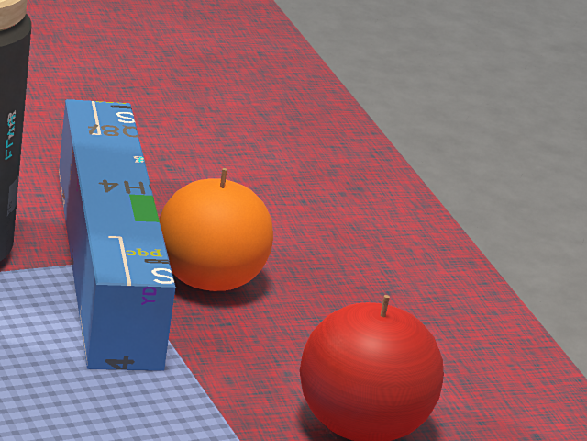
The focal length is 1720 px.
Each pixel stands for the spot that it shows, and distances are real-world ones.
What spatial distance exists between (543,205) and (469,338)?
220.3 centimetres

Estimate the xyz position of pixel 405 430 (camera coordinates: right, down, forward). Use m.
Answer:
(0.050, 0.094, 0.771)

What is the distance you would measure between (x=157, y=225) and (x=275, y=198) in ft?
0.536

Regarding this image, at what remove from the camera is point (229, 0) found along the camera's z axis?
50.14 inches

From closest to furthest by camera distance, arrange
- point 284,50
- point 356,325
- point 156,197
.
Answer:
point 356,325
point 156,197
point 284,50

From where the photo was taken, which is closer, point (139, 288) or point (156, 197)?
point (139, 288)

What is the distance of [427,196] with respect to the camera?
1030mm

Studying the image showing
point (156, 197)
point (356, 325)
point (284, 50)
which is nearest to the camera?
point (356, 325)

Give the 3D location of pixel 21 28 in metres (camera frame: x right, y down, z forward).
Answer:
(-0.130, -0.092, 0.825)

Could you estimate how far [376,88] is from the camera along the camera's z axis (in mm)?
3422

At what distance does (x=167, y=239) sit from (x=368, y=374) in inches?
6.32

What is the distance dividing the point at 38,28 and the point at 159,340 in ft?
1.392

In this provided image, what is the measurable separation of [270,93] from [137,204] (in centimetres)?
28.9

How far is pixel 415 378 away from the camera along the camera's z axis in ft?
2.494

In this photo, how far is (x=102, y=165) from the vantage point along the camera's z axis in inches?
35.13

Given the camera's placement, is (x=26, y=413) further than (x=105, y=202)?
No

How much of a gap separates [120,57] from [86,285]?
0.354 m

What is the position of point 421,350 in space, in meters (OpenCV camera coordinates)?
(0.057, 0.058, 0.766)

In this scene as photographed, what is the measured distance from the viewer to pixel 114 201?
85.9 cm

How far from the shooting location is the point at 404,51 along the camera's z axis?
142.63 inches

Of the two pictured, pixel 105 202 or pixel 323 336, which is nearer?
pixel 323 336

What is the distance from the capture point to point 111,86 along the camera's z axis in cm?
110.3

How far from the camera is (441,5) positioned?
3.911 m
